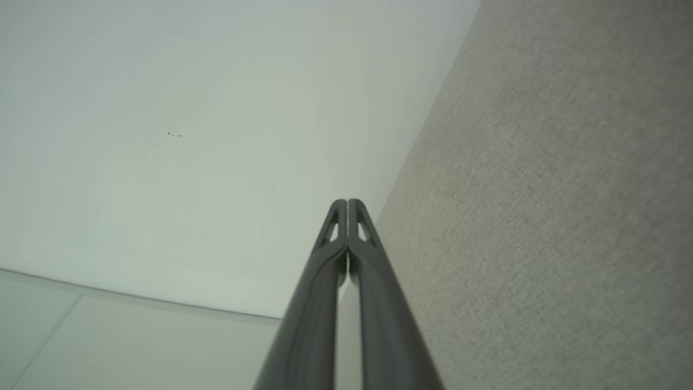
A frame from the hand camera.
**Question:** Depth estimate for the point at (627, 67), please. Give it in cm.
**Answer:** 13.4 cm

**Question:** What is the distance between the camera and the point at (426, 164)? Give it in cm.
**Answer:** 33.9 cm

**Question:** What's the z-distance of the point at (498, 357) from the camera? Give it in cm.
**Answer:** 17.2 cm

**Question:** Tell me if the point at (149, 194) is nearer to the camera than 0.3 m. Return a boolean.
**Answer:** false

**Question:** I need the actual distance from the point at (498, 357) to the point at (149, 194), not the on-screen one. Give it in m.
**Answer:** 0.759 m

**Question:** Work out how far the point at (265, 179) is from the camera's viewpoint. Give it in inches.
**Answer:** 26.6 in

